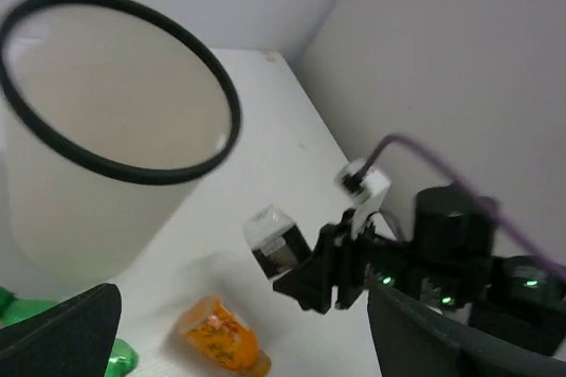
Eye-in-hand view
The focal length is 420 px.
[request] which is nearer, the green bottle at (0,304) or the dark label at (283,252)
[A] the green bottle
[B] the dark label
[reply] [A]
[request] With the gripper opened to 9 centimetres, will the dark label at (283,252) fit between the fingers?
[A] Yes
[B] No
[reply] [A]
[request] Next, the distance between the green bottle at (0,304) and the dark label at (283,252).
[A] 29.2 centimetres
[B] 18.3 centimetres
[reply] [A]
